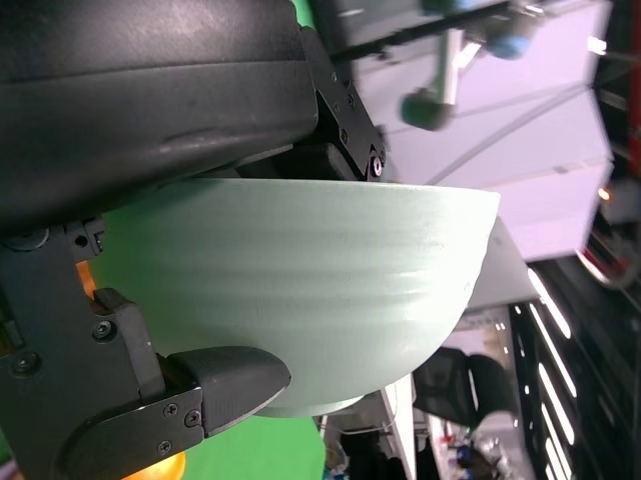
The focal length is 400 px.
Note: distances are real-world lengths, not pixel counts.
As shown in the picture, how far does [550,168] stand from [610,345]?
3.63 metres

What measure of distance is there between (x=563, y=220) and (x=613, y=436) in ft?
12.45

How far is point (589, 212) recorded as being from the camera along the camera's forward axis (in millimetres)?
1939

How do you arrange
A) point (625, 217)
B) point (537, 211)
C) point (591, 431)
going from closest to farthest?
point (537, 211), point (625, 217), point (591, 431)

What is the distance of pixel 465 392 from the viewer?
1.83 meters

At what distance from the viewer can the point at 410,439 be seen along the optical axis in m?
1.38

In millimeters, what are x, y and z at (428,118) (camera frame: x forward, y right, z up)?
(1410, 364, 442)

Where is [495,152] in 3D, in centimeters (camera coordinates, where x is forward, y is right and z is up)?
(187.3, 80.6, 42.5)

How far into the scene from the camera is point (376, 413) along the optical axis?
1.27m

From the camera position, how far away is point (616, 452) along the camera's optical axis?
427.2 centimetres

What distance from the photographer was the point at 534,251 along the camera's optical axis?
216.8 cm

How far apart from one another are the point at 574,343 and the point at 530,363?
0.58m

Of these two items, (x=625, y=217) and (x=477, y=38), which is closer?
(x=477, y=38)

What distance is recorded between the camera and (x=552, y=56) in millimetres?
1699

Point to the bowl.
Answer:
[311, 281]

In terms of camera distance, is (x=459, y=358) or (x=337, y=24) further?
(x=459, y=358)

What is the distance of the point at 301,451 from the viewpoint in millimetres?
632

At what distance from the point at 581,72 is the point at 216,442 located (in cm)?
206.3
